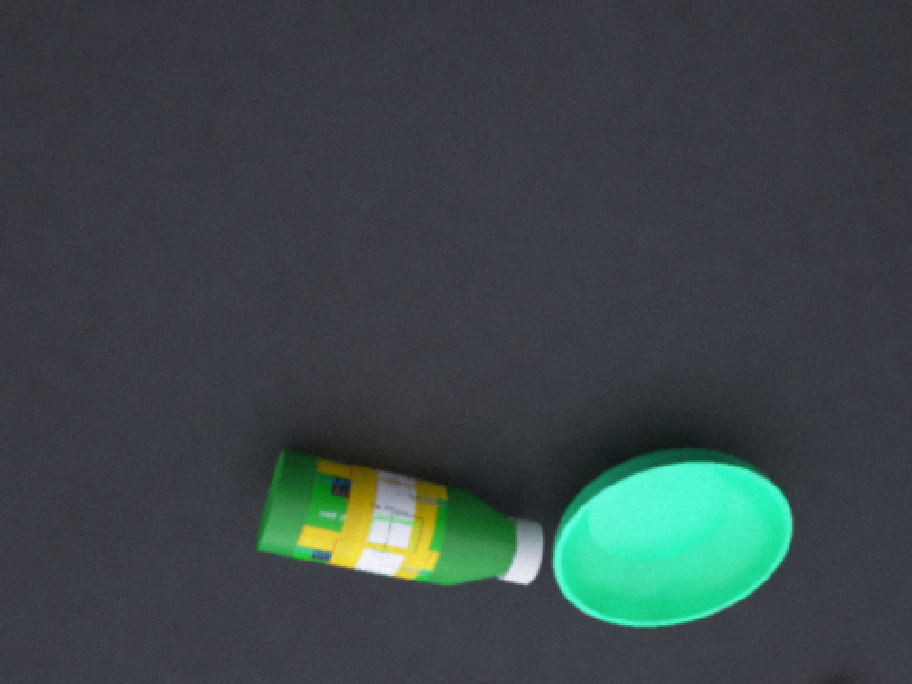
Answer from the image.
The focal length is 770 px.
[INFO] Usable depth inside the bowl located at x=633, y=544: 2.5 cm
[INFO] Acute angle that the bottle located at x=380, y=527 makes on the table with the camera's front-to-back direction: 65 degrees
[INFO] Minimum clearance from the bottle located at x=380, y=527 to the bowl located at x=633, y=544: 0.6 cm
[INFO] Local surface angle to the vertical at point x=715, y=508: 90 degrees
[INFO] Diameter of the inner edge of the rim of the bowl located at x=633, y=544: 11.0 cm
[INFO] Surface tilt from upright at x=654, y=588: 44 degrees
